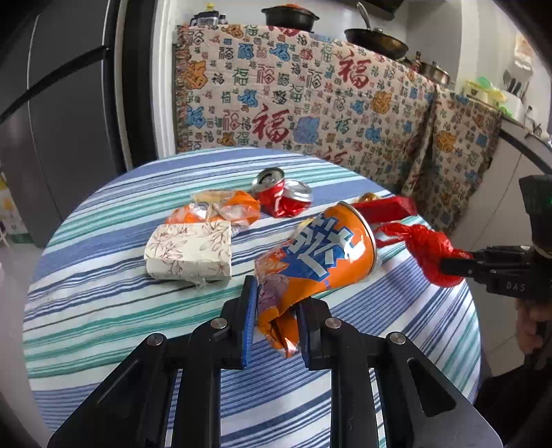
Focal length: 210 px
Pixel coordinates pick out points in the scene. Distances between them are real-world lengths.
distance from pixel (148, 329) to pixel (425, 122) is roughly 105.8 centimetres
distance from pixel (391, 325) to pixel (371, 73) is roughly 72.4 centimetres
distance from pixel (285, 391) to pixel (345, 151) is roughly 75.9 centimetres
